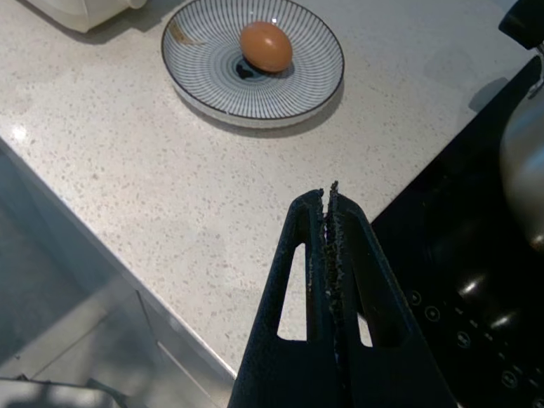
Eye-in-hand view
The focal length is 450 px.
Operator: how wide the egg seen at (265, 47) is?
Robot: about 5.7 centimetres
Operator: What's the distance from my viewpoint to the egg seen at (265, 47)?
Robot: about 43.7 centimetres
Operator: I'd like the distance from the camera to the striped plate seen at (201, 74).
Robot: about 44.9 centimetres
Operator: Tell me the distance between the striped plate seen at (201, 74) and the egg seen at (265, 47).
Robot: about 6.9 centimetres
